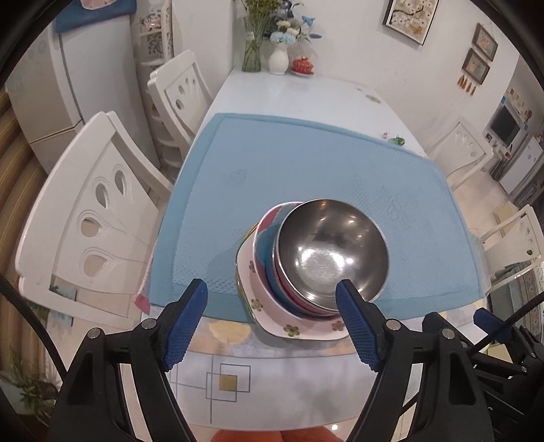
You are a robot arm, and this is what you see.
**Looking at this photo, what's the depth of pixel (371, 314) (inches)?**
3.0 inches

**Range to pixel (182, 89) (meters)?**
0.481 meters

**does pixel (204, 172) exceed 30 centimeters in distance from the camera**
yes

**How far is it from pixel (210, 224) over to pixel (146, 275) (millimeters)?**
124 millimeters

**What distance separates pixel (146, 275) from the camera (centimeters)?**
25.7 centimeters

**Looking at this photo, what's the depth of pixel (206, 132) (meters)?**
0.424 meters

